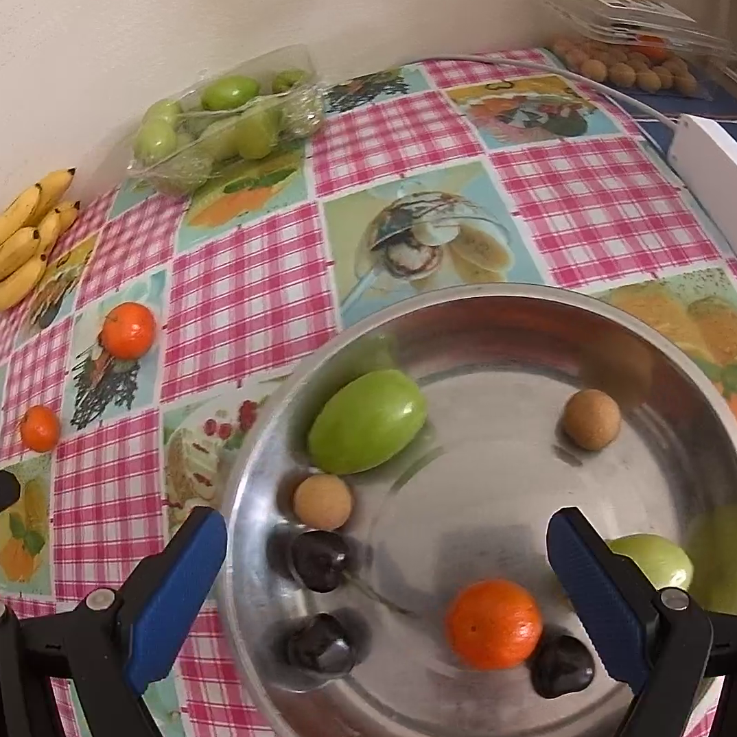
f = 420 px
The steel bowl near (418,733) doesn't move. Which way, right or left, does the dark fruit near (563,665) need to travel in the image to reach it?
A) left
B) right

A

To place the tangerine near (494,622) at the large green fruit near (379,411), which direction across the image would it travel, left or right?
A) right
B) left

B

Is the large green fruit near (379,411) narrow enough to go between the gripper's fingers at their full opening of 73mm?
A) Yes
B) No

A

